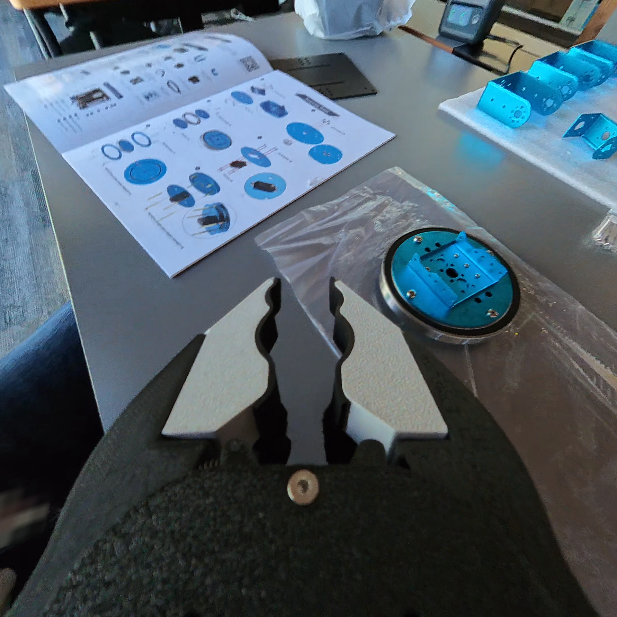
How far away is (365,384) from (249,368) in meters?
0.035

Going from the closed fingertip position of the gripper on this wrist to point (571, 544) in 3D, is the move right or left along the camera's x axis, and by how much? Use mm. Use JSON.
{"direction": "right", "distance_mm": 128}

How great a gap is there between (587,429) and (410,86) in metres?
0.424

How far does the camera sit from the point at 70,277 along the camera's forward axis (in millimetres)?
196

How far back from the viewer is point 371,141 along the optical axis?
287mm

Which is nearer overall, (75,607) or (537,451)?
(75,607)

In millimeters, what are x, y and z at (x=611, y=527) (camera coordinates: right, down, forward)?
(151, 109, 129)

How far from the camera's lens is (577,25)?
8.066 feet

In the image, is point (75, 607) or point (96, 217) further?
point (96, 217)

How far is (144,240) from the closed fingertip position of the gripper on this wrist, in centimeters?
15.3

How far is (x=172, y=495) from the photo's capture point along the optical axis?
0.048m

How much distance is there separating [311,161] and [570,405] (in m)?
0.285

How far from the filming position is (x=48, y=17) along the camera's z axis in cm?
219.7

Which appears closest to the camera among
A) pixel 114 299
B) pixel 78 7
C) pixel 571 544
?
pixel 571 544

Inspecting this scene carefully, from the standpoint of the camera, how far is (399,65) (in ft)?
1.256

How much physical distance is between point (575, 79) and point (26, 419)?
695 mm

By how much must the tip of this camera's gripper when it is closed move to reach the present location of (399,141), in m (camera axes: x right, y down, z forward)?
(0.103, -0.171, 0.137)

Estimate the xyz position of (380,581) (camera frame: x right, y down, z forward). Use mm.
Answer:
(11, 41, 39)

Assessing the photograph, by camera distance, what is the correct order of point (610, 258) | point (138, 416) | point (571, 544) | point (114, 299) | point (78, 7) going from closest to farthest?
point (138, 416) → point (571, 544) → point (114, 299) → point (610, 258) → point (78, 7)

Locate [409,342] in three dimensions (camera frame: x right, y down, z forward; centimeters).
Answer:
(3.5, 1.2, 9.0)

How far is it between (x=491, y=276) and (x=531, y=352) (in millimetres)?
56

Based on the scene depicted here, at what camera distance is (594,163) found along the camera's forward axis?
10.54 inches

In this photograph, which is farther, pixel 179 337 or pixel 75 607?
pixel 179 337

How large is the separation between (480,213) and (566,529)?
224mm

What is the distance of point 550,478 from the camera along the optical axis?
13.9 cm

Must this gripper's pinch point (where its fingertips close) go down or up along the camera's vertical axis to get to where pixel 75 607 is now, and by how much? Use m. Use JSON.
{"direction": "down", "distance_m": 0.058}

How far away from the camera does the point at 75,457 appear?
24.4 centimetres
